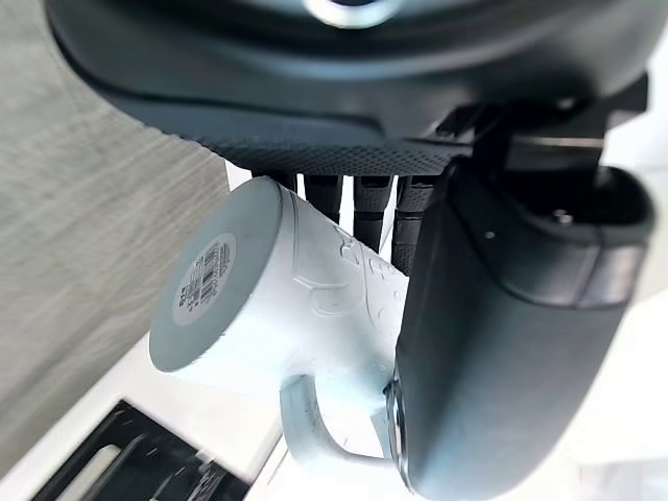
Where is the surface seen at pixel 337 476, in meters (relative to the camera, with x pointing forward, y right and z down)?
(0.082, -0.003, 0.056)

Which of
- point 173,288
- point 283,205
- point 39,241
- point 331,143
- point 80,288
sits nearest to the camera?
point 331,143

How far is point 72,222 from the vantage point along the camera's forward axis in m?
0.82

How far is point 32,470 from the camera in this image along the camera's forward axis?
99.2 cm

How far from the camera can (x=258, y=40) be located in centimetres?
4.2

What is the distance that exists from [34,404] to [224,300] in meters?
1.40

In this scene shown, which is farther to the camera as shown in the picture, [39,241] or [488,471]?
[39,241]

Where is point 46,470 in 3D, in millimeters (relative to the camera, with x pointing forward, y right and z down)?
(999, -1007, 682)

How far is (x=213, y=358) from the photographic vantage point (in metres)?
0.08

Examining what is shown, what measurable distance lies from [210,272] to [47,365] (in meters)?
1.29

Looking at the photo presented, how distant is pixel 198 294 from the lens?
3.58 inches

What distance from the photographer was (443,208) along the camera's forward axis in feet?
0.18

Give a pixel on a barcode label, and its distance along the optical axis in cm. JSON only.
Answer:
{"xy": [204, 283], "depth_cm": 9.2}

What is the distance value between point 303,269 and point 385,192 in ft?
0.20

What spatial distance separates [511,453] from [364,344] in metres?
0.04

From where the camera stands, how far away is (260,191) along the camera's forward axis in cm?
9.2

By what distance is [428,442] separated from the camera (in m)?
0.07

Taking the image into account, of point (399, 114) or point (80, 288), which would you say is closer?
point (399, 114)
